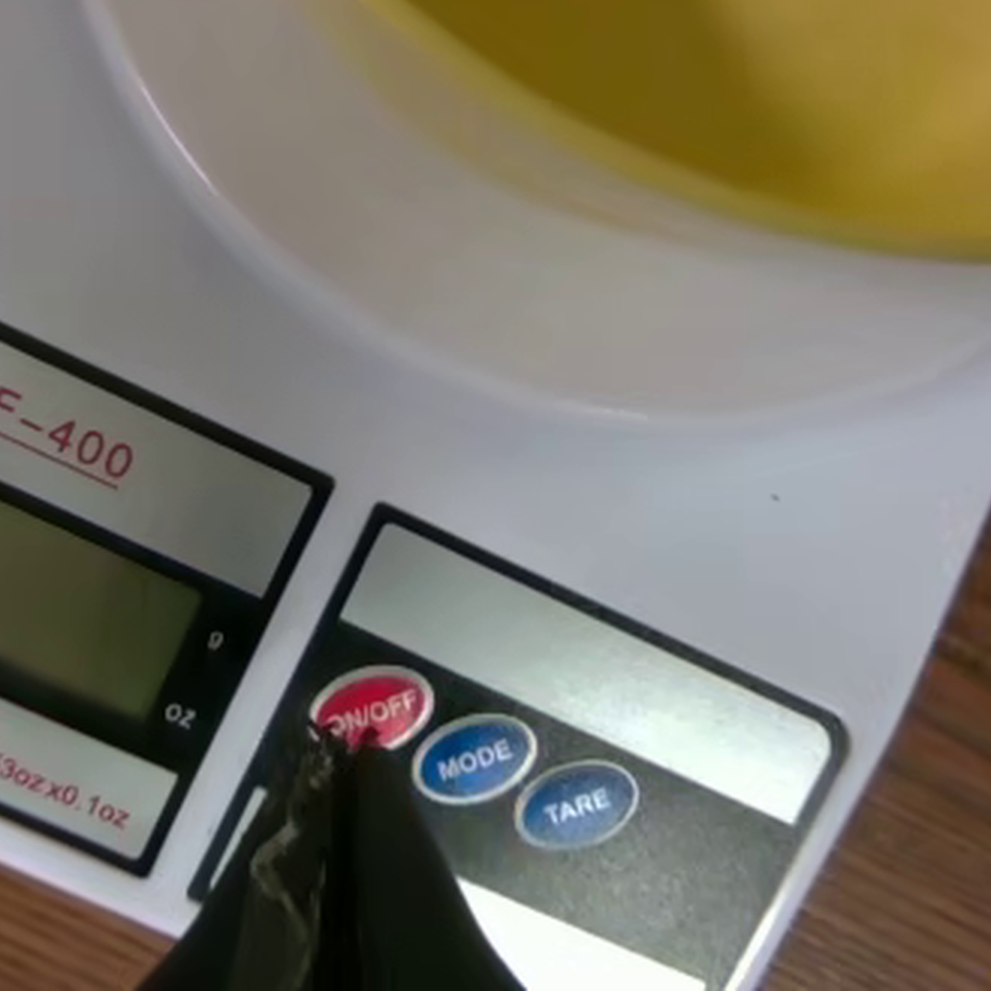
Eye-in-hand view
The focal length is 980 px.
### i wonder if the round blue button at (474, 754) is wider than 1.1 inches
No

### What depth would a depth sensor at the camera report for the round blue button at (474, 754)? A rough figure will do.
About 5 inches

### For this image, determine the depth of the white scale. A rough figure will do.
About 5 inches

